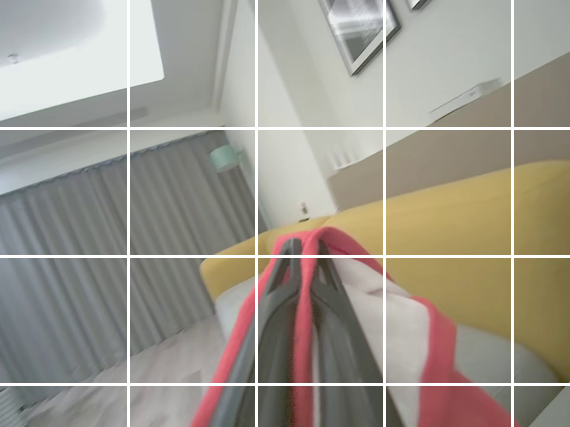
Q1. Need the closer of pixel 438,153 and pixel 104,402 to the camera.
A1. pixel 438,153

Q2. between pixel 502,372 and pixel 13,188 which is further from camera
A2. pixel 13,188

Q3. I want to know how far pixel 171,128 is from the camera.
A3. 3.61 metres

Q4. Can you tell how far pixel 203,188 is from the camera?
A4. 3.67 metres

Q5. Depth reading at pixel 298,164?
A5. 2.16 metres

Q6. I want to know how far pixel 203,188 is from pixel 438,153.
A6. 3.06 metres

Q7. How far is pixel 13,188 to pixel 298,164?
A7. 3.03 metres

